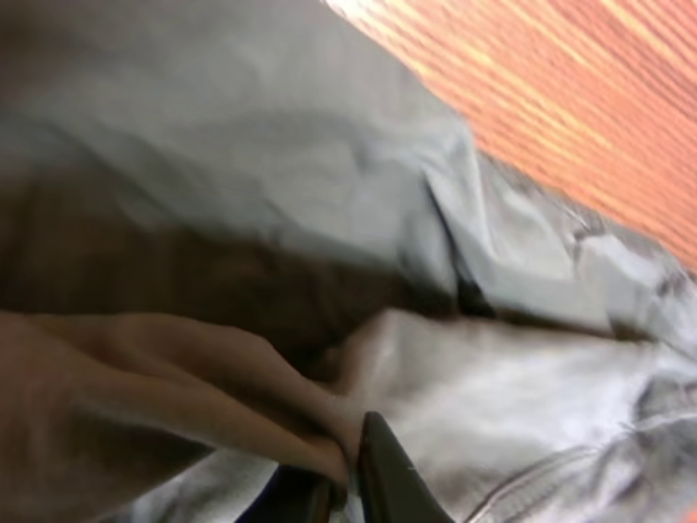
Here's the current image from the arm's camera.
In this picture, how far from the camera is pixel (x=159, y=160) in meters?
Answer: 0.135 m
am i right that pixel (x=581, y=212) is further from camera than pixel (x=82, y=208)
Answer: yes
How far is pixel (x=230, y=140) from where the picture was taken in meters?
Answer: 0.139 m
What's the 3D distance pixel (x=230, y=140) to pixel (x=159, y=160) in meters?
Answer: 0.021 m
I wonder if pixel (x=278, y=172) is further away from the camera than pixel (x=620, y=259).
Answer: no
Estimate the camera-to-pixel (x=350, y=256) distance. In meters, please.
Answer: 0.170 m
